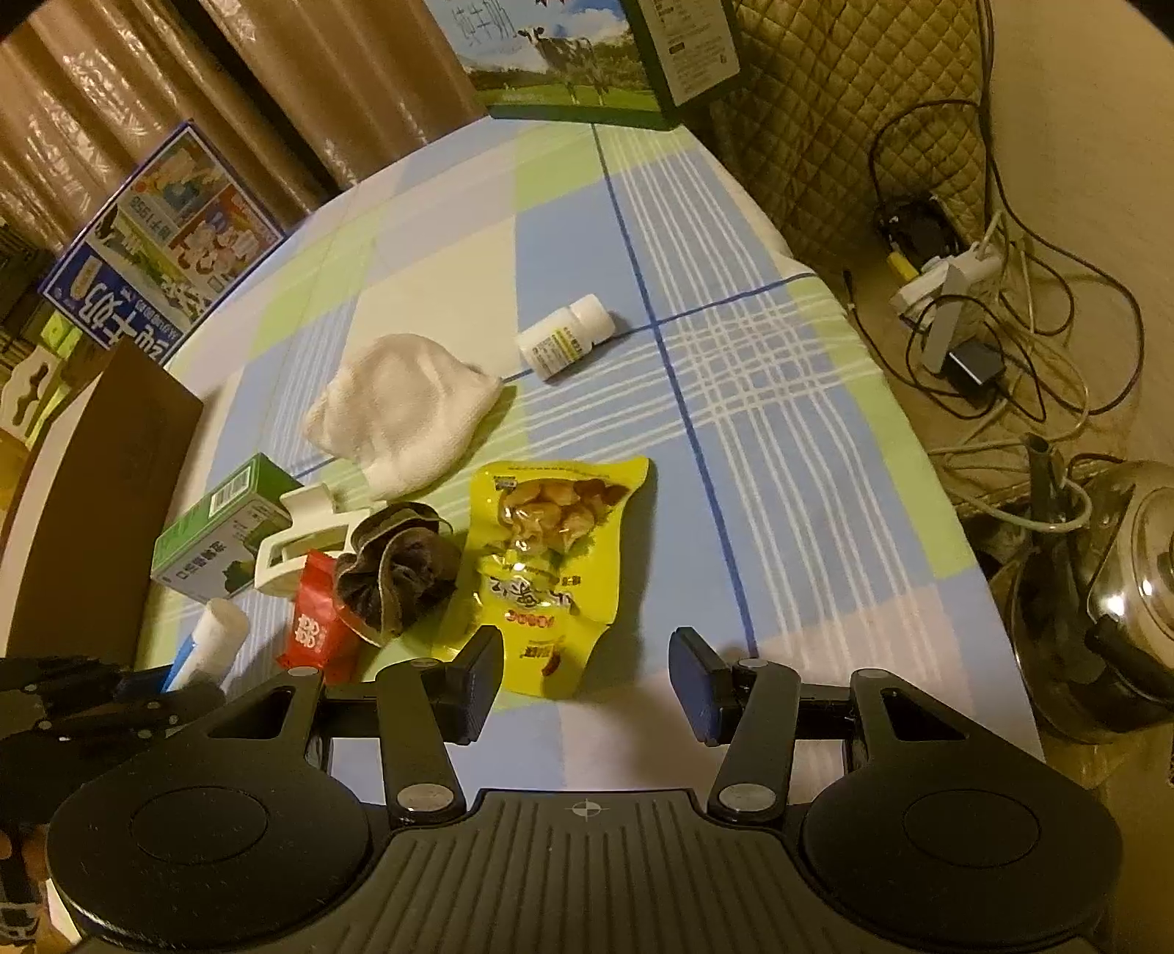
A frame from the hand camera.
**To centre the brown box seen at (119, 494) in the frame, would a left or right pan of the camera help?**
Left.

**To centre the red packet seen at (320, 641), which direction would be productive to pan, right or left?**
Left.

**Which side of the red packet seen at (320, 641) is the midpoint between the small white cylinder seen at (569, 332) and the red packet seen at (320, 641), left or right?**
Right.

